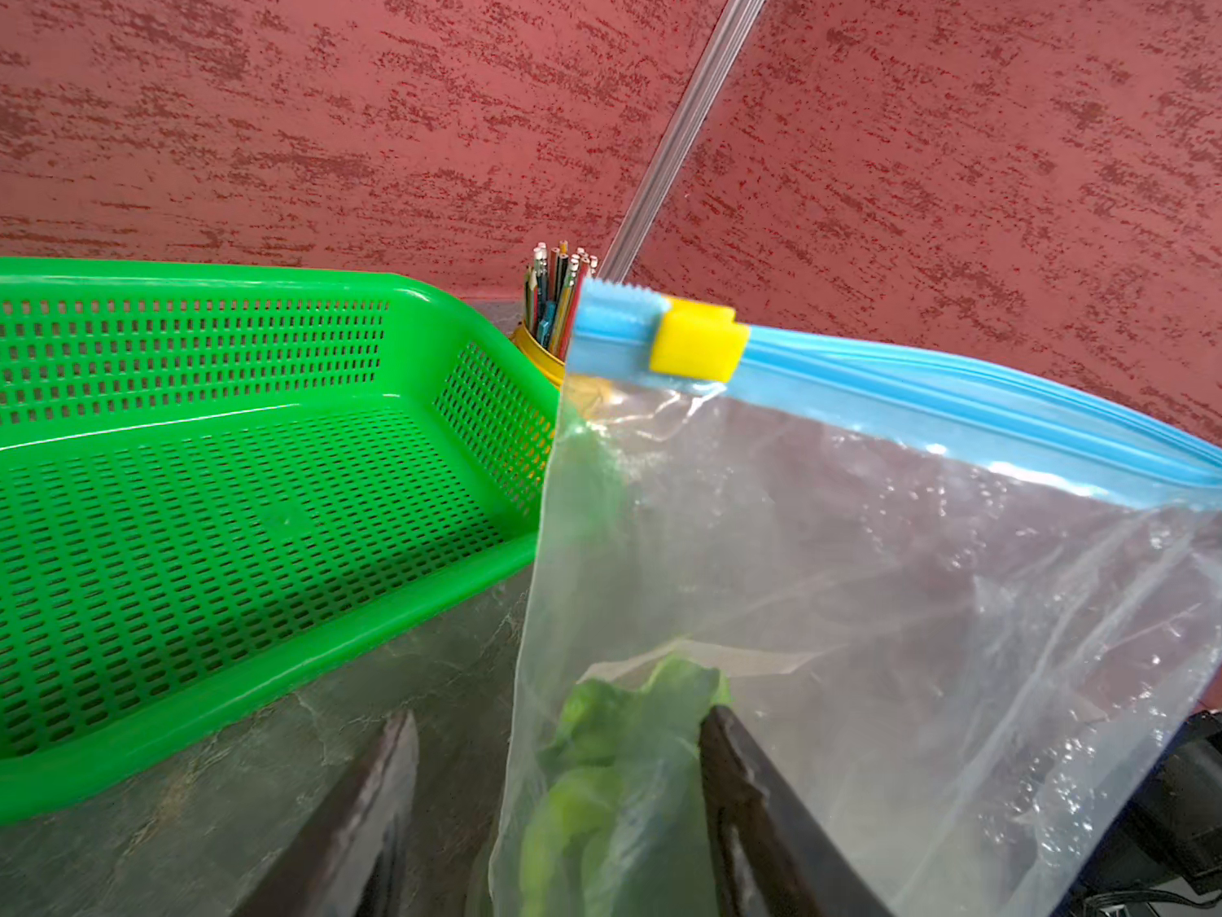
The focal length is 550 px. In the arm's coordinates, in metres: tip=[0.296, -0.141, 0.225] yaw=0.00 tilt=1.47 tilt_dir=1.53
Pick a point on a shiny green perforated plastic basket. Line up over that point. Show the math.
Shiny green perforated plastic basket: pixel (120, 489)
Spot straight below the gripper: below the picture
Offset right in the picture ≈ -0.190 m
Offset up in the picture ≈ 0.195 m
Picture right, in the arm's axes = (cos(yaw), sin(yaw)) = (cos(0.00), sin(0.00)) = (1.000, 0.000)
Picture up, in the arm's axes = (-sin(yaw), cos(yaw)) = (0.000, 1.000)
Move = offset right × picture right + offset up × picture up = -0.190 × (1.000, 0.000) + 0.195 × (0.000, 1.000) = (-0.190, 0.195) m
New position = tip + move = (0.296, -0.141) + (-0.190, 0.195) = (0.106, 0.054) m
Length of the move = √((-0.190)² + 0.195²) = 0.272 m
Already lined up (within 0.02 m)? 0.272 ≥ 0.02, so no
